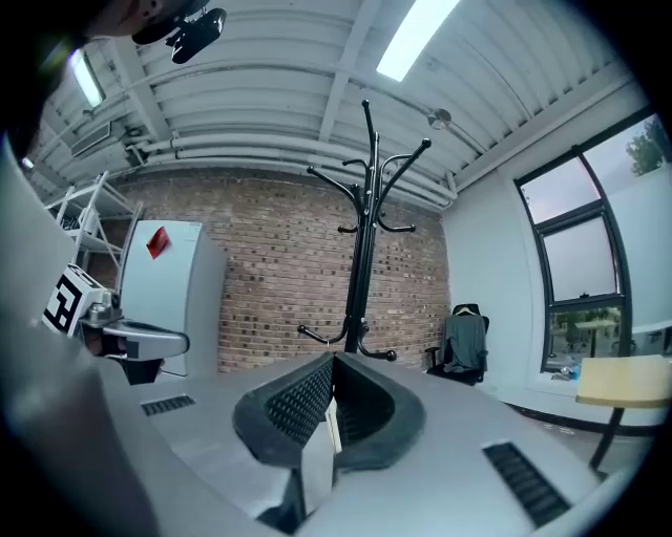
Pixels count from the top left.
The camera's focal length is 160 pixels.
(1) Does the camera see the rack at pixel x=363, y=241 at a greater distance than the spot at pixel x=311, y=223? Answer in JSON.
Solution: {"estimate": false}
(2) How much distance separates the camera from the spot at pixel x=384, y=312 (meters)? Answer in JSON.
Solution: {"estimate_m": 1.57}
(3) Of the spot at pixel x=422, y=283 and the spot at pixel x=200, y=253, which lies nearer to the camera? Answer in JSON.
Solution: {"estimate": "spot at pixel x=200, y=253"}
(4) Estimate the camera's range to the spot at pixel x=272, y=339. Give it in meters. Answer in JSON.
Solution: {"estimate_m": 1.24}
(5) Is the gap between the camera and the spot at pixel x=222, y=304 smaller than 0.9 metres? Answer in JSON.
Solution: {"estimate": false}
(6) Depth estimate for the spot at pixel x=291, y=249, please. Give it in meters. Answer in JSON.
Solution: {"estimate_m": 1.42}
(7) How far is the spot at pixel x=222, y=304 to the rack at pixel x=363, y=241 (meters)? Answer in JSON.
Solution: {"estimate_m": 1.35}
